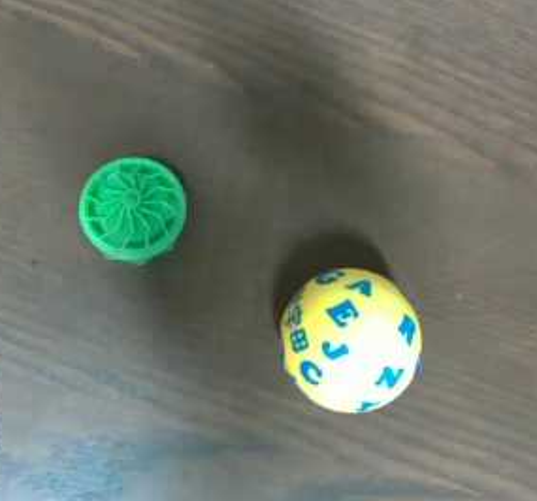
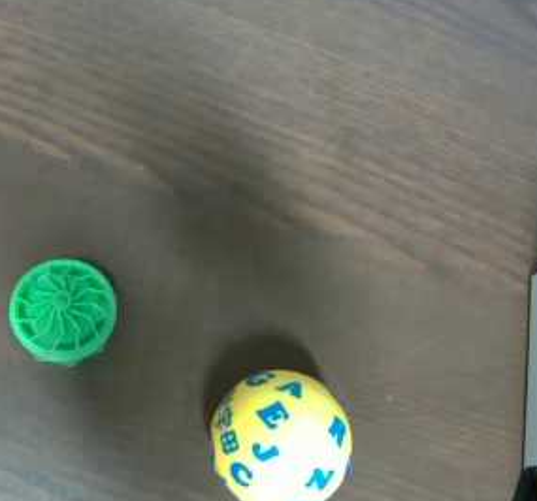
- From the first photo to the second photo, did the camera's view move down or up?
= up
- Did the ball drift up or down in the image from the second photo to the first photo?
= up
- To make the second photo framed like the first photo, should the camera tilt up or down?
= down
